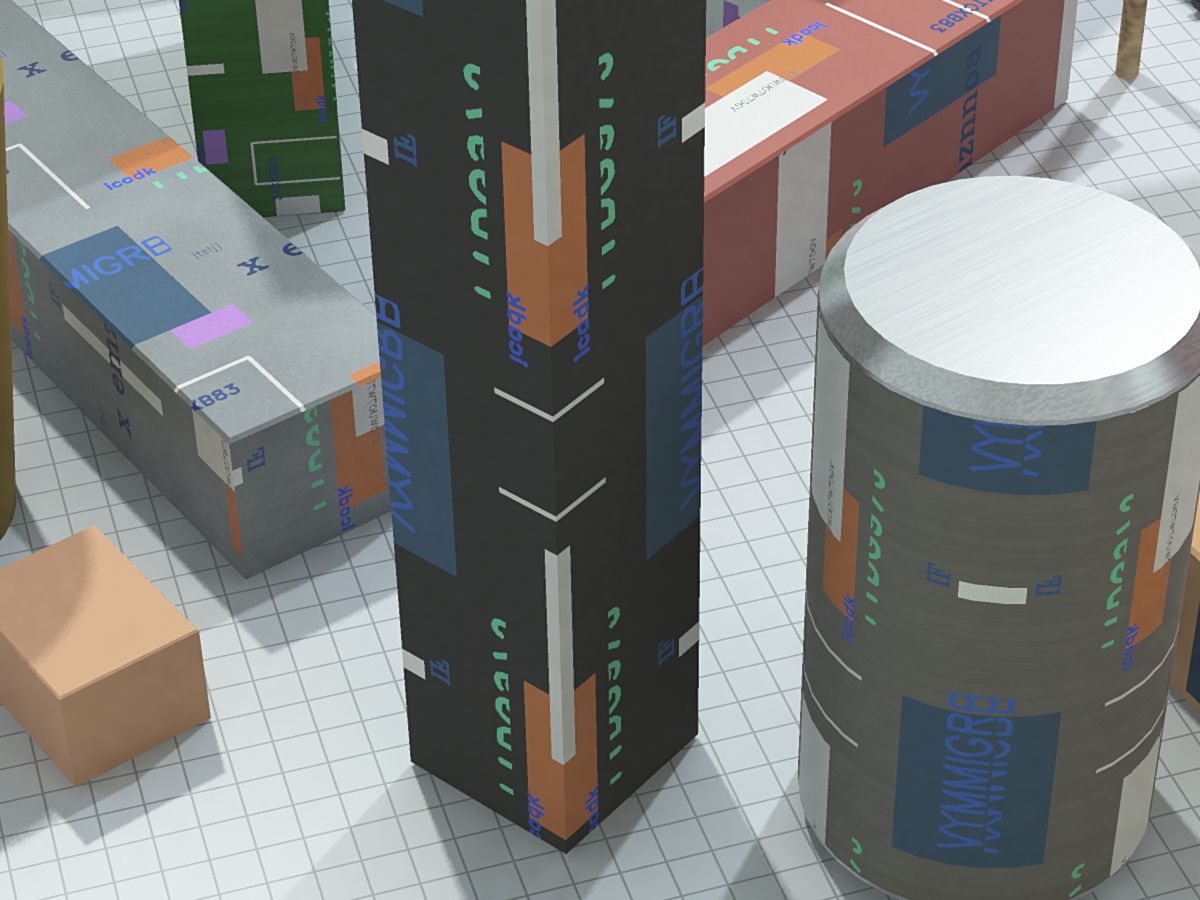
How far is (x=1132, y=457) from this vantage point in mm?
458

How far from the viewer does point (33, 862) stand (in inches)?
21.24

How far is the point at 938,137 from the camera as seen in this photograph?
69.7 centimetres

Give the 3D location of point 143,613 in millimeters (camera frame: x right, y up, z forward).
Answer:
(-88, -31, 557)

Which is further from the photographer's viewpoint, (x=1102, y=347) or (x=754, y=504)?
(x=754, y=504)

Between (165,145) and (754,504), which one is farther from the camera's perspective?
(165,145)

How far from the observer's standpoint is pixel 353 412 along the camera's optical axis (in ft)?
1.946

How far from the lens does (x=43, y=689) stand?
54.5cm

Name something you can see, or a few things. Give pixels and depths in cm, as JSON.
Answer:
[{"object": "can", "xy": [996, 536], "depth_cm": 46.4}]

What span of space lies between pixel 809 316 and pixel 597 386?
0.642 feet

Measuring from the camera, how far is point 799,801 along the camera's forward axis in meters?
0.549

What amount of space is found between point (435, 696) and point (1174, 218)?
25.2 centimetres

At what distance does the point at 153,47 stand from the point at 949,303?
35.5 cm

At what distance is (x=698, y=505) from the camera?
20.66 inches

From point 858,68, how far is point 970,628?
0.230 meters

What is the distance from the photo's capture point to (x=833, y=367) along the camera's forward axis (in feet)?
1.541

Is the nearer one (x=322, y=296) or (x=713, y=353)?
(x=322, y=296)

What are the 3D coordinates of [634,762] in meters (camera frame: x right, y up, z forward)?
(0.006, -0.059, 0.545)
